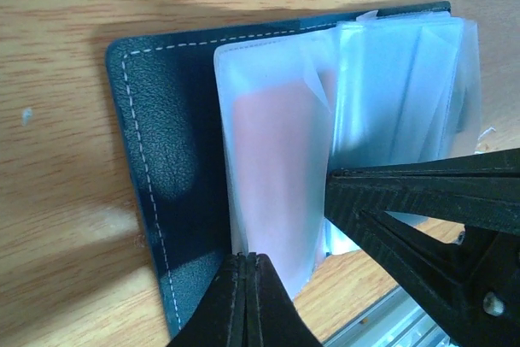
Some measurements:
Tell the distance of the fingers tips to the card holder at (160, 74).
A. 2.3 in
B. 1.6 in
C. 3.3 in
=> A. 2.3 in
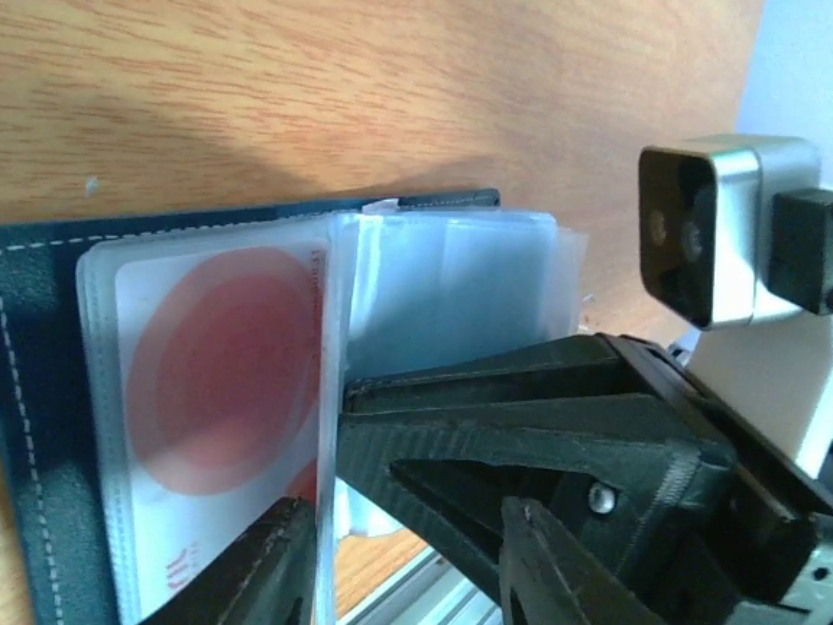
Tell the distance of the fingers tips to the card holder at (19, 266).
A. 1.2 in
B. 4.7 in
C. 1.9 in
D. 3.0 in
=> D. 3.0 in
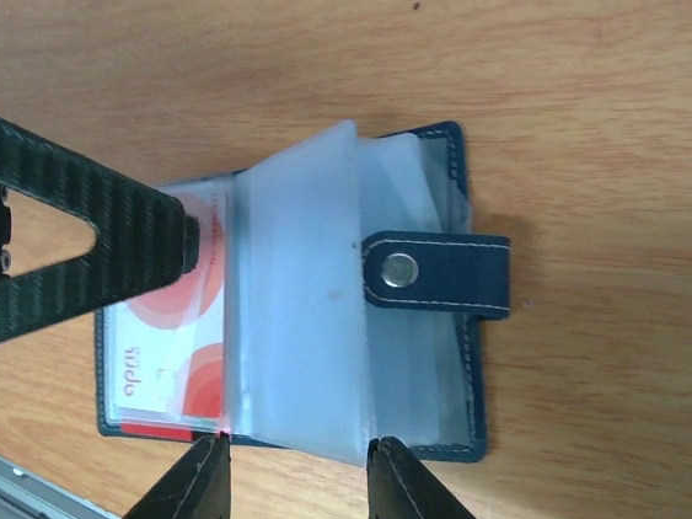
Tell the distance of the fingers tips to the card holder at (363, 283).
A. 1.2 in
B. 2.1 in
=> B. 2.1 in
